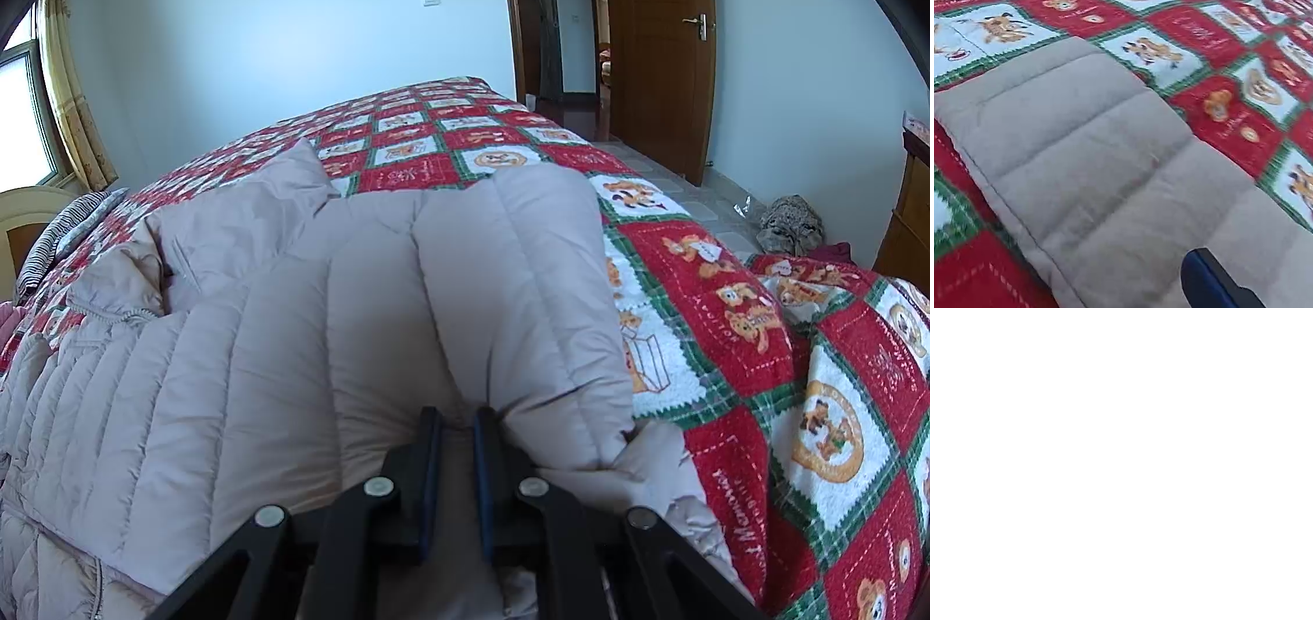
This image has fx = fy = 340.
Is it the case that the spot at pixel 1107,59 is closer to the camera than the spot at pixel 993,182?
no

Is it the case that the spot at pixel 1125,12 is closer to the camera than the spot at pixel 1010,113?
no

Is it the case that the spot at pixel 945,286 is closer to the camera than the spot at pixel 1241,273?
yes

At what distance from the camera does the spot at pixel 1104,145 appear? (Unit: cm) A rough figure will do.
19

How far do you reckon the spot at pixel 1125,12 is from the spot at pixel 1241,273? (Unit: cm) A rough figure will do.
29

